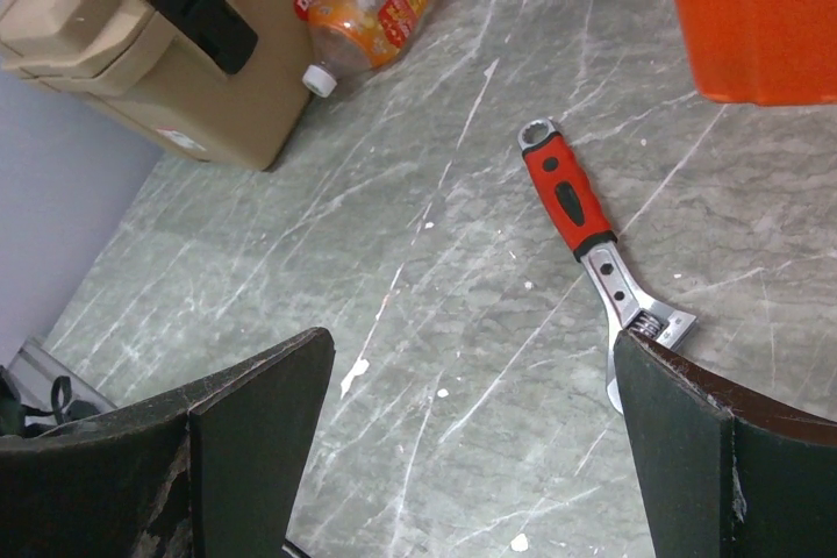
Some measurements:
1. Approach-axis distance from fingertips to the red-handled wrench, please. In inches, please.
Estimated 3.7 in.
2. Approach-axis distance from fingertips to the orange-tinted bottle seen at (x=362, y=29), please. In inches, please.
Estimated 16.6 in.
3. how far is the orange-tinted bottle seen at (x=362, y=29) off the gripper centerline, left or right, in inches?
For the orange-tinted bottle seen at (x=362, y=29): 4.9 in left.
4. In order to align with the red-handled wrench, should the arm translate left or right?
Hmm, right.
